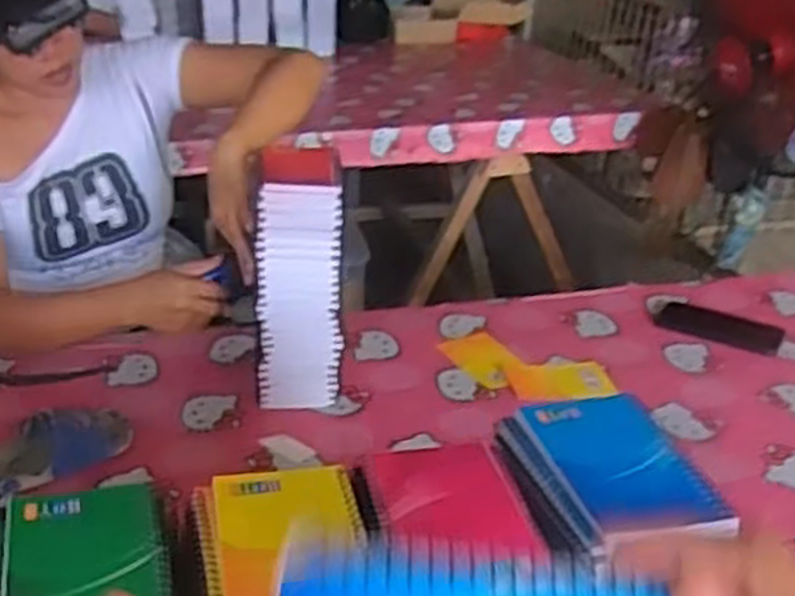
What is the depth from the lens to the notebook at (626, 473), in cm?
57.4
